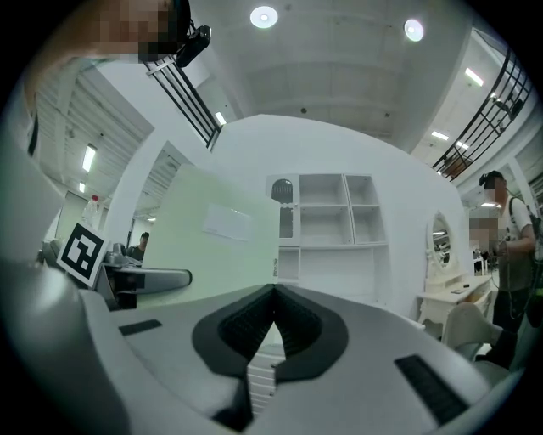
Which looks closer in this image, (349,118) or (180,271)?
(180,271)

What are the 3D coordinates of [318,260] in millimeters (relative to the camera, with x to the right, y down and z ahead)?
(408, 383, 1088)

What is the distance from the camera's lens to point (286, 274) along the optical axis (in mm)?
1084

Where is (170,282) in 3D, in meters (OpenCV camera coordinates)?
(-0.135, 0.085, 0.132)

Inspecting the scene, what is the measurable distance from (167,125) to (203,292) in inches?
78.18

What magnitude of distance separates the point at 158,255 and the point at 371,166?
1904mm

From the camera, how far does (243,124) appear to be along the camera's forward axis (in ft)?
7.025

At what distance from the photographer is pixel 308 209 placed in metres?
1.071

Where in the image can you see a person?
(509,246)

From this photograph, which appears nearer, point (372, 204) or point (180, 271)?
point (180, 271)

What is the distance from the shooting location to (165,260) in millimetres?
148

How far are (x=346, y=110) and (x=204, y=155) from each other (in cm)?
414.0

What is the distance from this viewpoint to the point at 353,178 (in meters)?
1.067

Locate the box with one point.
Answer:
(229, 223)

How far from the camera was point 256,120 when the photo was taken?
2.104 metres

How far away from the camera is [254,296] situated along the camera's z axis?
3.50 inches

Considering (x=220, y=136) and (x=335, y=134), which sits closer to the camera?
(x=335, y=134)

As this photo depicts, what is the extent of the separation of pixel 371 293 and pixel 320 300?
1.315 metres

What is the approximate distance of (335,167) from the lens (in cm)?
138.2
